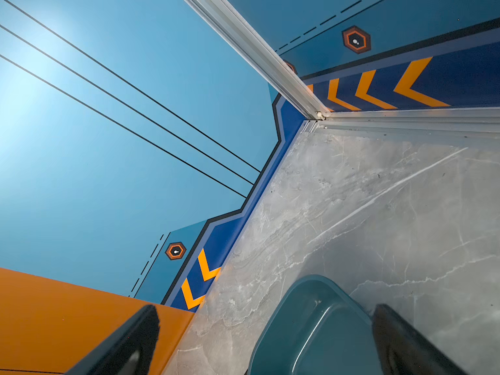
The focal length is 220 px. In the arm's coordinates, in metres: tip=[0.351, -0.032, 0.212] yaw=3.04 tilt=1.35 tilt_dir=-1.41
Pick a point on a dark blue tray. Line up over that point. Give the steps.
Dark blue tray: pixel (317, 343)
Spot straight below the gripper: (440, 362)
Offset right in the image: about -0.123 m
Offset up in the image: about 0.031 m
Image right, in the arm's axes = (cos(yaw), sin(yaw)) = (cos(3.04), sin(3.04)) = (-0.995, 0.101)
Image up, in the arm's axes = (-sin(yaw), cos(yaw)) = (-0.101, -0.995)
Move = offset right * image right + offset up * image up = -0.123 * (-0.995, 0.101) + 0.031 * (-0.101, -0.995) = (0.119, -0.043) m
Target = tip + move = (0.351, -0.032) + (0.119, -0.043) = (0.470, -0.075) m
Length of the move = sqrt(0.119^2 + (-0.043)^2) = 0.127 m
Lined up already (within 0.02 m)? 0.127 >= 0.02, so no
